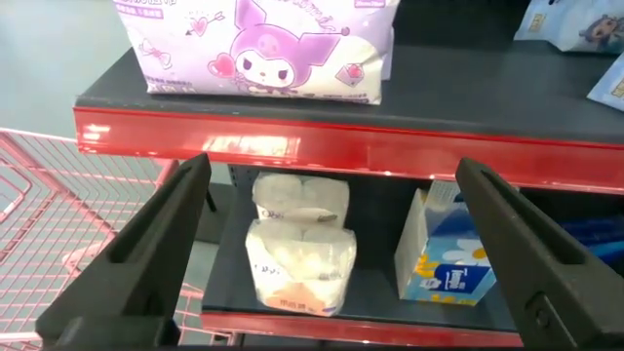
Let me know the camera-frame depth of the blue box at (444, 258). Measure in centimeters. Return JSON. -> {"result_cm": 48.3}
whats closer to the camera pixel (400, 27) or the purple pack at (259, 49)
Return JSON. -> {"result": "purple pack at (259, 49)"}
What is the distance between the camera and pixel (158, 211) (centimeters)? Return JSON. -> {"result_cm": 9.5}
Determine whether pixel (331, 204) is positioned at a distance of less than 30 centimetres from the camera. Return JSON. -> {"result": false}
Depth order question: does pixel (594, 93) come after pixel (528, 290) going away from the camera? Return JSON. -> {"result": true}
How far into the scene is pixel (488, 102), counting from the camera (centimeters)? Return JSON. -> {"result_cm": 27.8}
